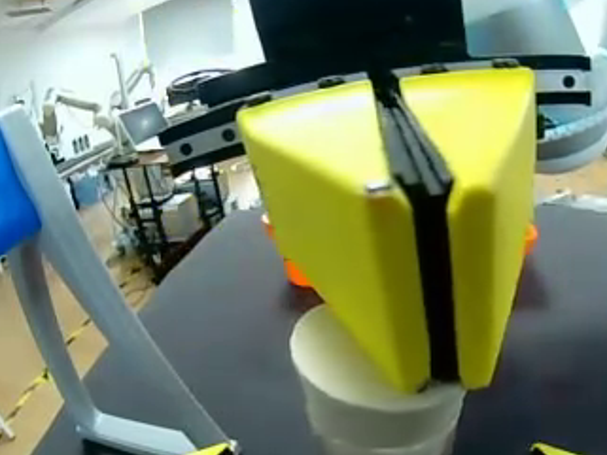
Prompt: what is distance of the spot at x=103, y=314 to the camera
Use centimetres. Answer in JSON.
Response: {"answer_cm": 20.4}

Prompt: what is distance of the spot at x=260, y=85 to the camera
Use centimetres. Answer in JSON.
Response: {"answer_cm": 11.9}

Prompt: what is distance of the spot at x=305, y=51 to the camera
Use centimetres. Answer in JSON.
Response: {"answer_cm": 11.6}

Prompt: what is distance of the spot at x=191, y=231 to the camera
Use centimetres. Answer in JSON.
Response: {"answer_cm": 259.5}

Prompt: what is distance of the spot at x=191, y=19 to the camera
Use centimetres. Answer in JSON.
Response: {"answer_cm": 530.0}

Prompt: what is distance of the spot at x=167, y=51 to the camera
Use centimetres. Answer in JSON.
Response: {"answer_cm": 562.1}

